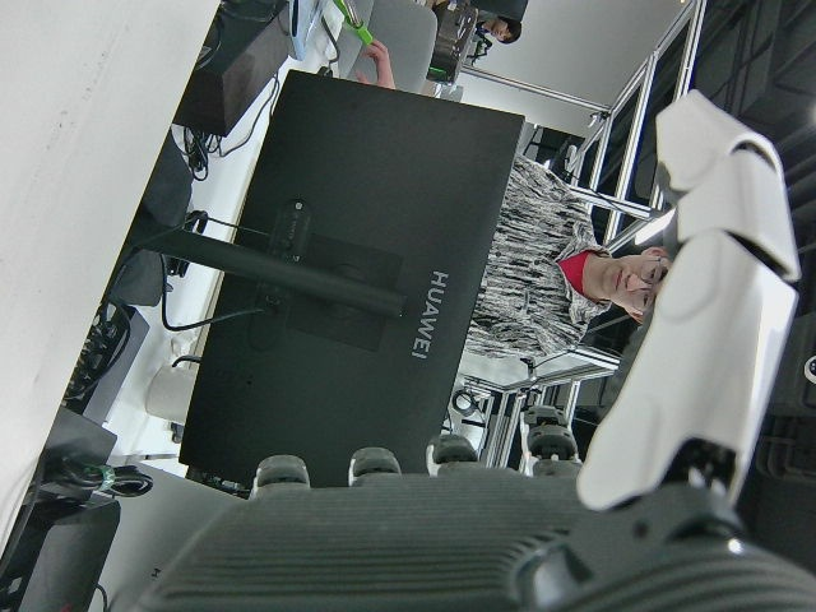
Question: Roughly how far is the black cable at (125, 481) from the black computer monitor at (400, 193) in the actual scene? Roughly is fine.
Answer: 47 cm

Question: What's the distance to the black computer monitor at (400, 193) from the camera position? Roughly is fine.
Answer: 73 cm

